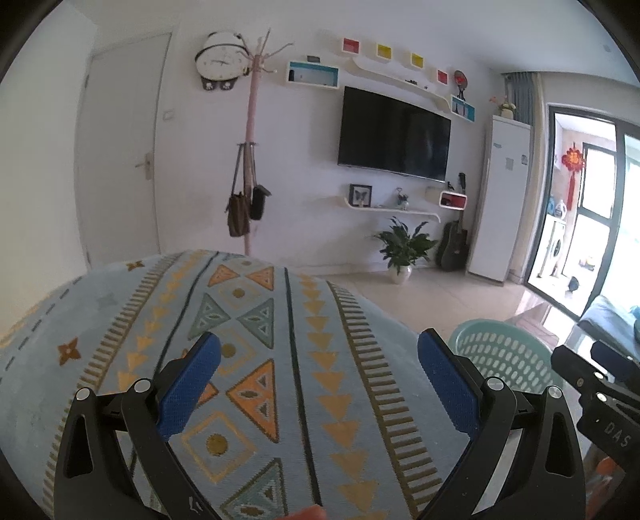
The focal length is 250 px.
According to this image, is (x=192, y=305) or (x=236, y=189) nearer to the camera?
(x=192, y=305)

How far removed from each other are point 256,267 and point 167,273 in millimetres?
145

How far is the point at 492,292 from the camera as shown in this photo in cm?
193.2

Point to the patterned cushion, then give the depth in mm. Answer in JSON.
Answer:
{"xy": [248, 360], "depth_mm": 214}

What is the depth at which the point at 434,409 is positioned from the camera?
17.1cm

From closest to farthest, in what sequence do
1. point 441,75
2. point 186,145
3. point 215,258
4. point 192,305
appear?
point 192,305
point 215,258
point 186,145
point 441,75

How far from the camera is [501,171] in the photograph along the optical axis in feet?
5.79

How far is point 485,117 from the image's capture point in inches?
72.07

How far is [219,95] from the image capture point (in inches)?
50.67

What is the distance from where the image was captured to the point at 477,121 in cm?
183.7

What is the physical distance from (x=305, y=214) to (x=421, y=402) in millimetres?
1707

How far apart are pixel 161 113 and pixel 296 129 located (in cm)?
100.5

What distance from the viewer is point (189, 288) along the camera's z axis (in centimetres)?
30.0

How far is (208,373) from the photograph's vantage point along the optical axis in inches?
3.14

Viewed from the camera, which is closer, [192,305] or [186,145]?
[192,305]

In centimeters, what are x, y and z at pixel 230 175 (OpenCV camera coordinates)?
(-61.9, -61.6, 154.3)

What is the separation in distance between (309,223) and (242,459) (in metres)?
1.77

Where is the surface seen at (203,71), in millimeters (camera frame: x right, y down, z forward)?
(-802, -1325, 1143)
